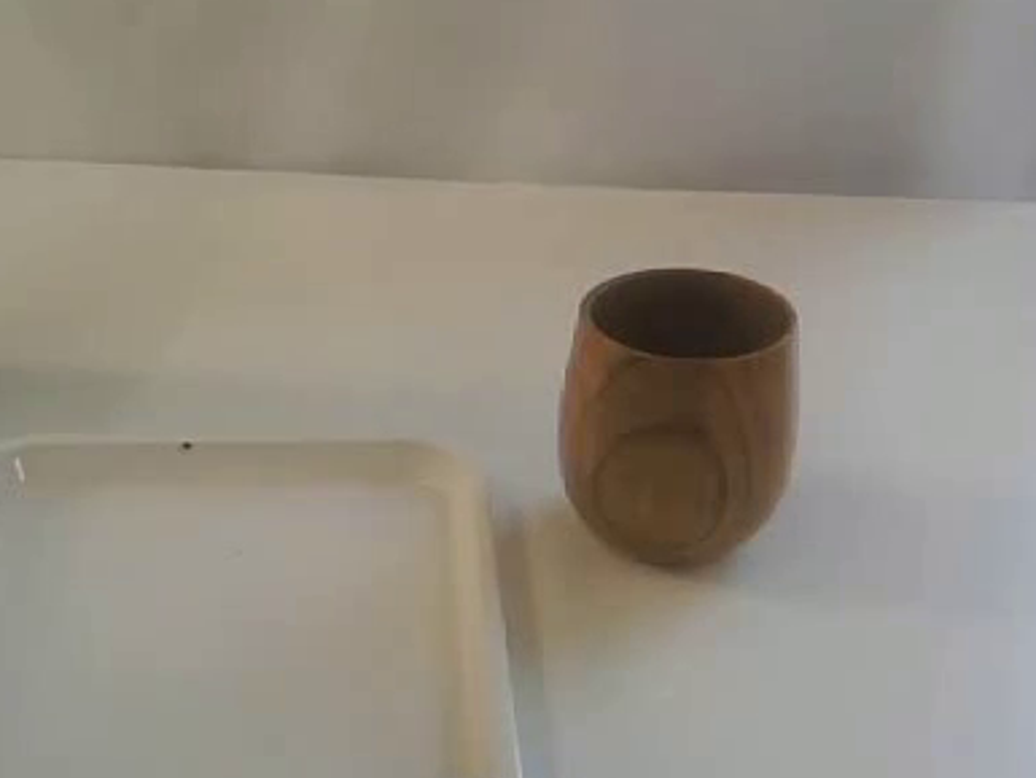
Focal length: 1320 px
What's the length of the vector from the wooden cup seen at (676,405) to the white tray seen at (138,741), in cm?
about 18.9 cm
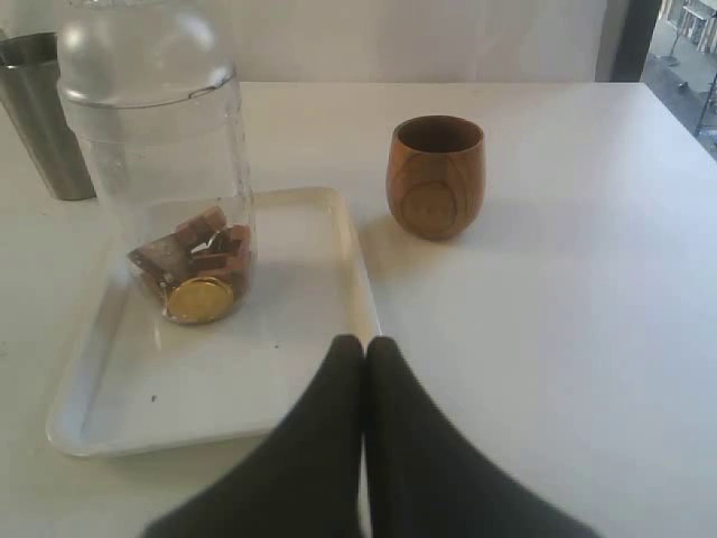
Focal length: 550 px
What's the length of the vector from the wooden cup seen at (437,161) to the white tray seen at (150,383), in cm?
about 24.3 cm
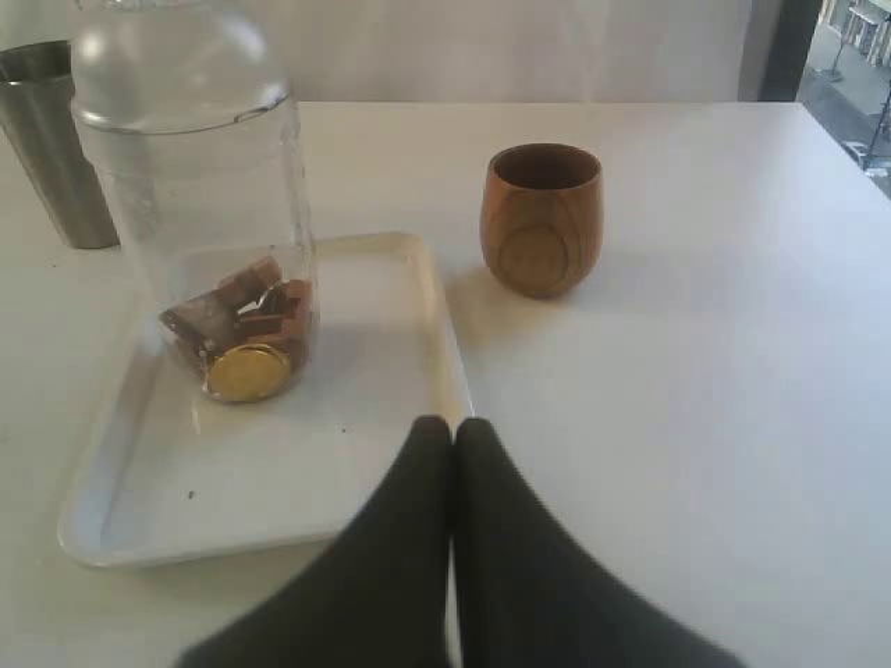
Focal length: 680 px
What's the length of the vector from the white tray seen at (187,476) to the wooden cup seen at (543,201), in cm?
about 24.3 cm
